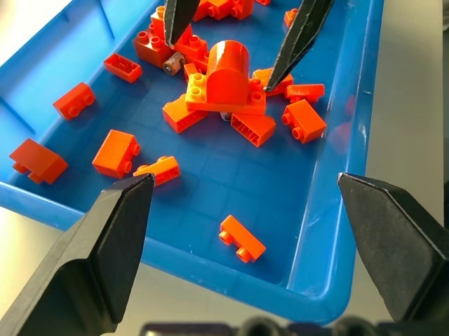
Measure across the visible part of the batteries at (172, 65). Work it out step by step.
Actual size: about 2.1 cm
Edges: (166, 72), (183, 55)
Size in the image = sqrt((183 - 166)^2 + (72 - 55)^2) = 24 px
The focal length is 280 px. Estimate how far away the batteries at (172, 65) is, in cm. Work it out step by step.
Depth = focal length * actual size / size in the image = 280 * 2.1 / 24 = 24.5 cm
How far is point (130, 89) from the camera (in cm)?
23.0
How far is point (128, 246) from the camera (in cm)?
7.6
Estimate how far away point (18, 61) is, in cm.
17.1
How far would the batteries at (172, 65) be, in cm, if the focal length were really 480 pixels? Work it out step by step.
Depth = focal length * actual size / size in the image = 480 * 2.1 / 24 = 42.0 cm
